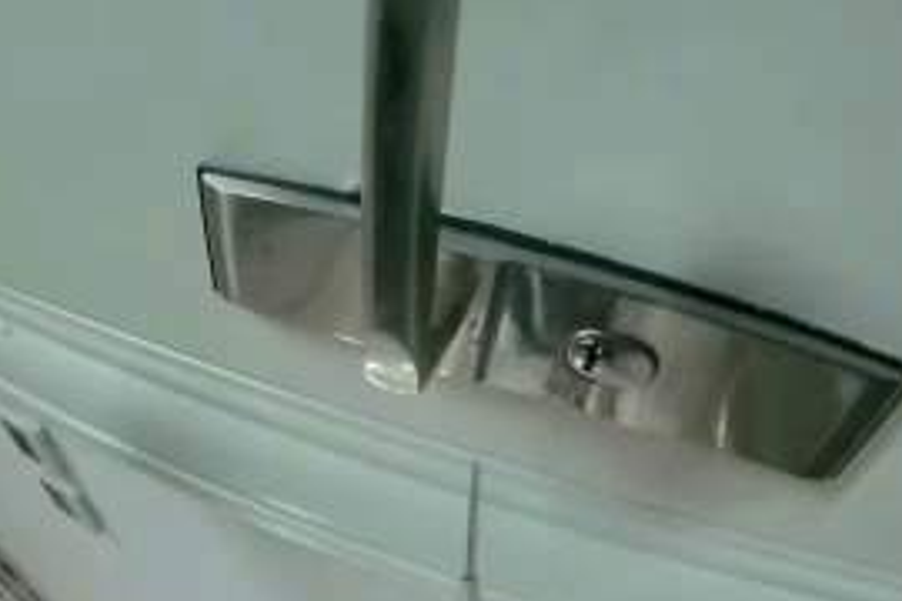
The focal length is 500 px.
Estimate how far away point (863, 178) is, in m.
0.136
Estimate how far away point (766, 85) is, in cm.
13.1
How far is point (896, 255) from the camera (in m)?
0.145
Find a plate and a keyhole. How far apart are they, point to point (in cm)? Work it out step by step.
Plate: pixel (733, 385), depth ≈ 18.8 cm
Keyhole: pixel (592, 365), depth ≈ 20.0 cm
Difference across the image ≈ 5.6 cm
Depth difference = 20.0 - 18.8 = 1.2 cm
Distance = sqrt(difference across the image^2 + depth difference^2) = sqrt(5.6^2 + 1.2^2) = 5.7 cm
